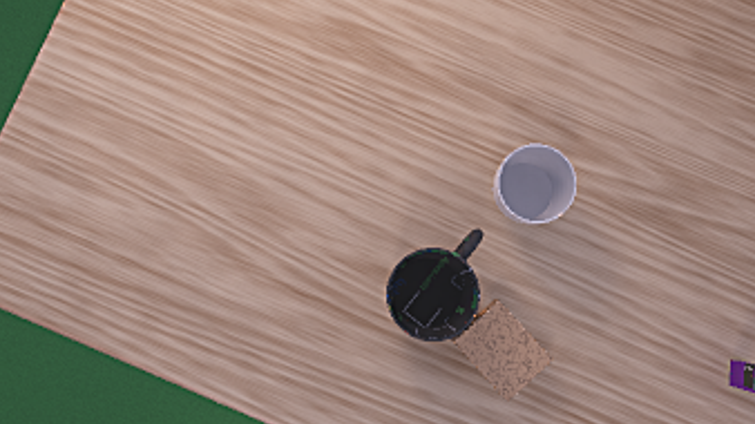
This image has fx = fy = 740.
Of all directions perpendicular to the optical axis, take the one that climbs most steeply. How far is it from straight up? 85°
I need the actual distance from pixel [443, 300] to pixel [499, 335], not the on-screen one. 5.9 centimetres
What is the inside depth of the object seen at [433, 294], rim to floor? 7.6 centimetres
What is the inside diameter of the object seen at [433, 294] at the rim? 7.0 centimetres
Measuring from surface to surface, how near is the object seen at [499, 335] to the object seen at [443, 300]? 1.1 centimetres
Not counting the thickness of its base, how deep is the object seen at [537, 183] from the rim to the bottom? 5.5 centimetres
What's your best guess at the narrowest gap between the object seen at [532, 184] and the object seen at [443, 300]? 2.6 centimetres
